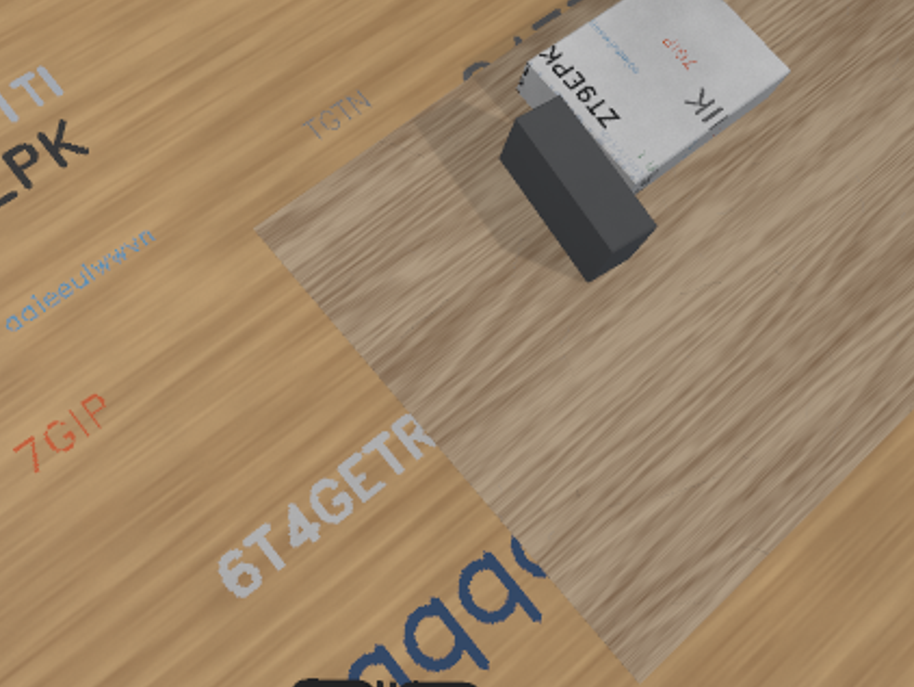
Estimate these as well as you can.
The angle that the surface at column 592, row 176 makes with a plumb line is 90°.
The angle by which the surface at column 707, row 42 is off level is 0°.
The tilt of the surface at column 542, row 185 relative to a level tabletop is 90°.
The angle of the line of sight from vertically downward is 20°.
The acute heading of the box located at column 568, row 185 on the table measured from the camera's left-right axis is 56°.
